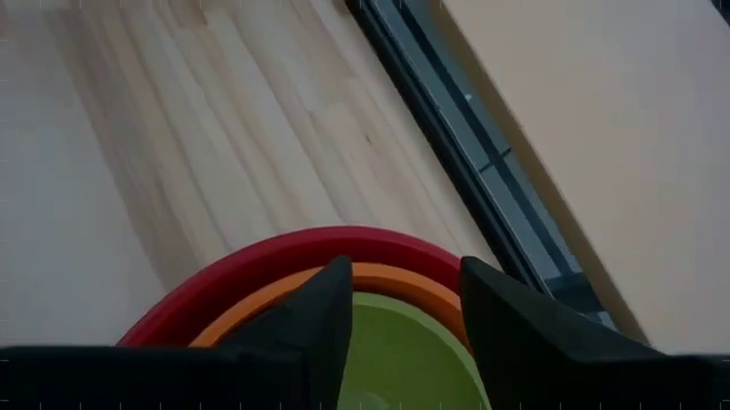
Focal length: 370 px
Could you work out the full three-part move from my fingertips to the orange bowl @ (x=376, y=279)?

6 millimetres left, 52 millimetres down and 79 millimetres forward

